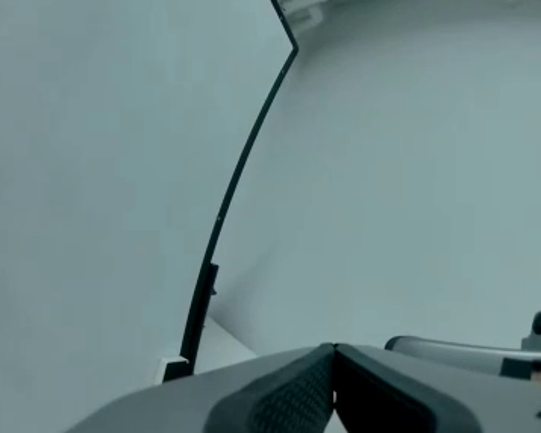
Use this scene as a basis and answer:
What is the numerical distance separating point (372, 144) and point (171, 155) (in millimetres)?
922

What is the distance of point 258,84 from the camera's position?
0.46m

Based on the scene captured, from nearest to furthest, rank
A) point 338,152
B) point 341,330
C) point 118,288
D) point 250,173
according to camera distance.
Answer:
point 118,288
point 341,330
point 338,152
point 250,173

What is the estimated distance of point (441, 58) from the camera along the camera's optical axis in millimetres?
869

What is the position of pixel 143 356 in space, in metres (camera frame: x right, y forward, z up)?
(-0.228, 0.346, -0.230)

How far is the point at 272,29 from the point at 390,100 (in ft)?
2.77

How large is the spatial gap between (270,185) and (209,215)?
2.966 feet

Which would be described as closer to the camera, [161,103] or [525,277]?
[161,103]

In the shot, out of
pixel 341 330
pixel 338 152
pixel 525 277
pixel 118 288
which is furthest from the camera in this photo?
pixel 338 152

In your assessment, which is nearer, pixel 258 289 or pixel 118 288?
pixel 118 288

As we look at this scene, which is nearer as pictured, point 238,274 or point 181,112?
point 181,112

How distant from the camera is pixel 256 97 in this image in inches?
18.17

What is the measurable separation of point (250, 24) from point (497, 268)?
97.9 centimetres

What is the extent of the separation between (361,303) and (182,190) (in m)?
0.75

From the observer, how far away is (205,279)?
0.45m

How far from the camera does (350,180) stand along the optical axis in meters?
1.00

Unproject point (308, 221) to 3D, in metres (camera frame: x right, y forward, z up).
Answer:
(0.178, 1.077, -0.025)

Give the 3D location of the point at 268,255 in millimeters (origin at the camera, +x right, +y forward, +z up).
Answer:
(-11, 1168, -196)

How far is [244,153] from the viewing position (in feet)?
1.56

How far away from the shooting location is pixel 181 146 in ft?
1.17

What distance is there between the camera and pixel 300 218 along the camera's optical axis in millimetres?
1111

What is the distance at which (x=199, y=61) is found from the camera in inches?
13.17

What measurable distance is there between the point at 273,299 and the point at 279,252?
23.1cm
